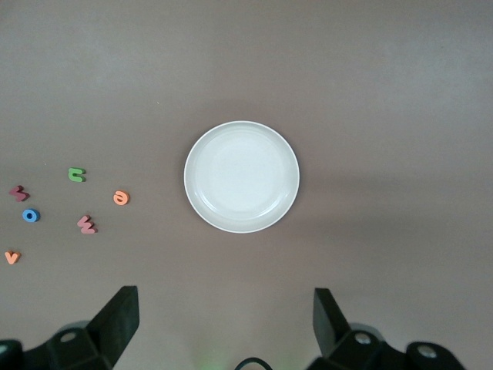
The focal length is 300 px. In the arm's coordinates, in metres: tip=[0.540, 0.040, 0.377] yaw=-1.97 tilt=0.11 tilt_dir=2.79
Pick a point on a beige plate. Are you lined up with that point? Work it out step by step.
Beige plate: at (240, 176)
Spot straight below the gripper: (239, 171)
Offset right in the image ≈ 0.003 m
Offset up in the image ≈ -0.009 m
Image right, in the arm's axes = (cos(yaw), sin(yaw)) = (cos(-1.97), sin(-1.97)) = (-0.389, -0.921)
Image up, in the arm's axes = (-sin(yaw), cos(yaw)) = (0.921, -0.389)
Move = offset right * image right + offset up * image up = 0.003 * (-0.389, -0.921) + (-0.009) * (0.921, -0.389) = (-0.009, 0.001) m
New position = tip + move = (0.540, 0.040) + (-0.009, 0.001) = (0.531, 0.041) m
Distance to move = sqrt((-0.009)^2 + 0.001^2) = 0.009 m
Lined up (within 0.02 m)? 0.009 < 0.02, so yes
